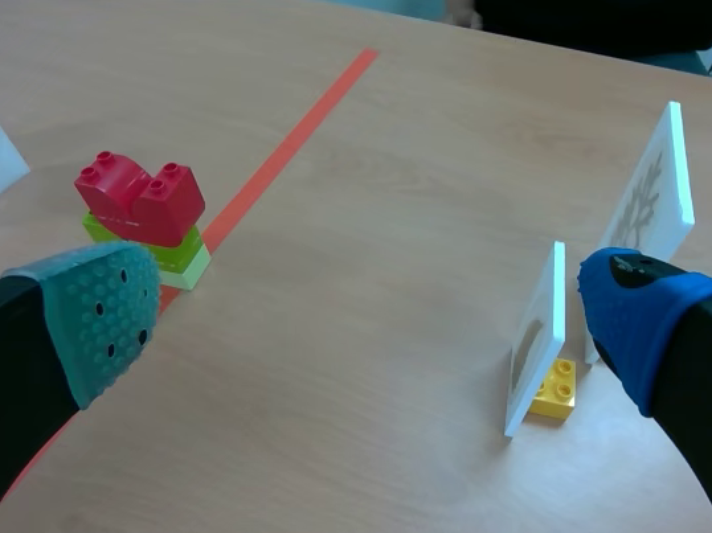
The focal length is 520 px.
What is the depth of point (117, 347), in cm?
9.9
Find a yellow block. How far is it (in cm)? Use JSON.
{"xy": [556, 396], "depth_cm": 31.6}
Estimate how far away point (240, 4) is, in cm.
67.7
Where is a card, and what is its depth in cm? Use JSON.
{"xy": [537, 345], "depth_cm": 26.8}
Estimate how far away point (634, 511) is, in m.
0.294
